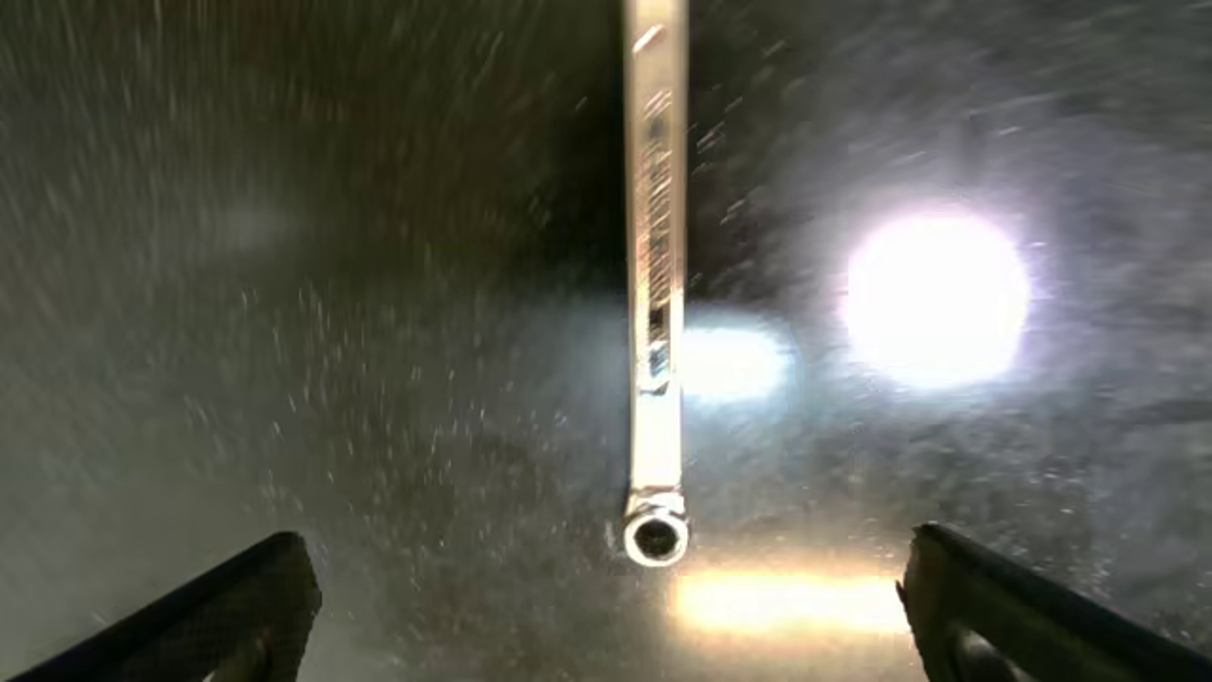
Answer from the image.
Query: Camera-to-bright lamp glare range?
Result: 14.7 cm.
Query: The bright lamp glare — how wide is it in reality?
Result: 4.4 cm.
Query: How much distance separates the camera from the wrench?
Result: 15.2 cm.
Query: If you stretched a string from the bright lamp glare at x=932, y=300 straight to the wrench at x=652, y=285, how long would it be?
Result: 6.7 cm.
